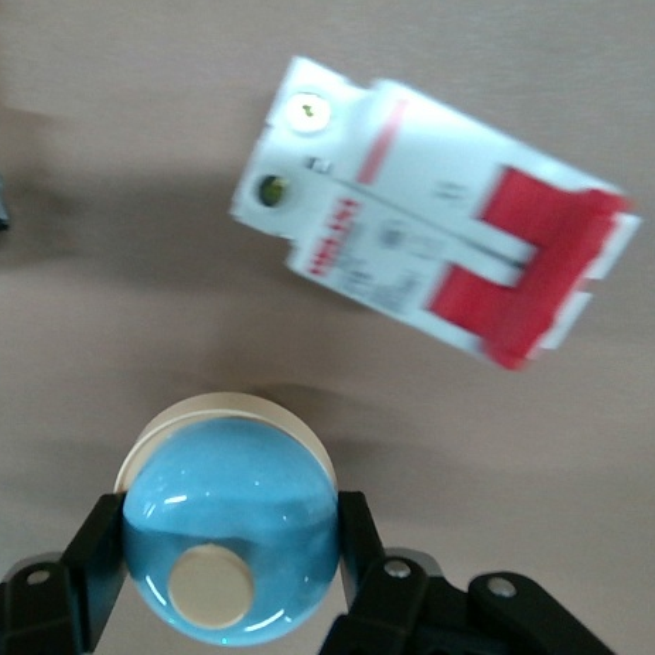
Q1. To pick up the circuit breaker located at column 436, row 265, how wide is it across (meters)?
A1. Approximately 0.035 meters

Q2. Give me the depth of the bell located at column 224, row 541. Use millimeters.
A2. Approximately 125 millimeters

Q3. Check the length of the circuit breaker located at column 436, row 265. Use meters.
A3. Approximately 0.067 meters

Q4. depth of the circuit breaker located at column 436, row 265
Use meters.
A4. Approximately 0.094 meters

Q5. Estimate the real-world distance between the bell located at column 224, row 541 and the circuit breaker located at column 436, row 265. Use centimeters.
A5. Approximately 7.8 centimeters

